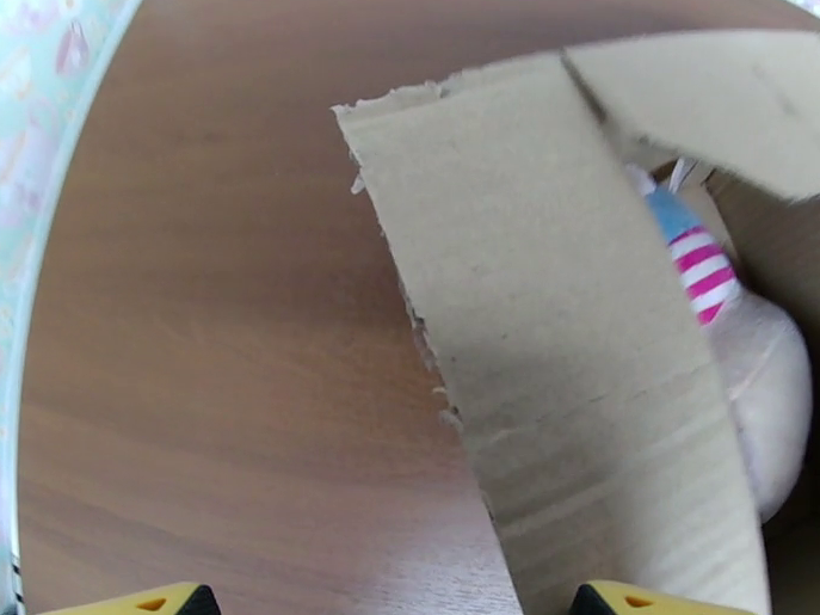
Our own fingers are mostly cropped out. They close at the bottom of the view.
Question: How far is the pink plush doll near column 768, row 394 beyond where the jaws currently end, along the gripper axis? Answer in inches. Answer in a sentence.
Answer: Measured along the approach axis, the fingertips are short of the pink plush doll near column 768, row 394 by 2.8 in.

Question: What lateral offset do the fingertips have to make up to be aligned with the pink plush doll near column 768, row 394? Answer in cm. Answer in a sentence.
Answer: Laterally, the pink plush doll near column 768, row 394 lies away from the gripper tips by 14.1 cm right.

